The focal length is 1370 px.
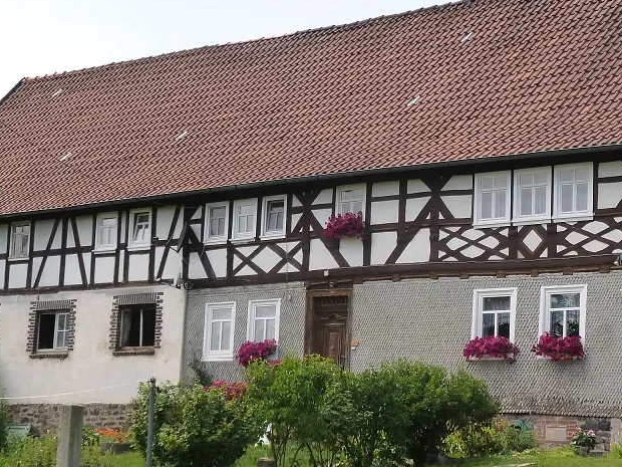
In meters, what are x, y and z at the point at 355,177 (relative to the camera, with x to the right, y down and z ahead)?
(0.95, -1.20, 29.22)

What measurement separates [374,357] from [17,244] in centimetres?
1183

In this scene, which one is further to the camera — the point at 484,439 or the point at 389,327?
the point at 389,327

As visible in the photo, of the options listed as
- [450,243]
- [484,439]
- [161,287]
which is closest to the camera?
[484,439]

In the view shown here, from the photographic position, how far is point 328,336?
2950 cm

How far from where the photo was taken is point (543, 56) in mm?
29721

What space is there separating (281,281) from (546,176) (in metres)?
6.86

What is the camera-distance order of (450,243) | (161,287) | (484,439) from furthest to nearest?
(161,287) → (450,243) → (484,439)

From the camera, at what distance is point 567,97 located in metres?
27.6

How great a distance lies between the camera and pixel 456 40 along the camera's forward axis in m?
32.5

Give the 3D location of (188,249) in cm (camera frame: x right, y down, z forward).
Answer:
(-289, 38, 3237)

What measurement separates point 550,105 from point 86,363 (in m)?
13.2

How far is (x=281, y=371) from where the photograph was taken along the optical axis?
21.7 meters

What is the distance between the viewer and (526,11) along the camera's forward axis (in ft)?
105

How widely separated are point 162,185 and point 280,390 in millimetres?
12142

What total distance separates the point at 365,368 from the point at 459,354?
7.33 ft

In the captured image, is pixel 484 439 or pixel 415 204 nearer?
pixel 484 439

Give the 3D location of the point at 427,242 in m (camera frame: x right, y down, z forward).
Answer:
(2.39, 0.18, 27.96)

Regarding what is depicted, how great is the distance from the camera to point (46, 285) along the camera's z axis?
115 feet

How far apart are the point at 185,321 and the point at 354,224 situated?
543 centimetres

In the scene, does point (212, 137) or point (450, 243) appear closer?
point (450, 243)

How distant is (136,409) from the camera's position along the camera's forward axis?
2042 cm

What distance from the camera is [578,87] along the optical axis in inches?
1093
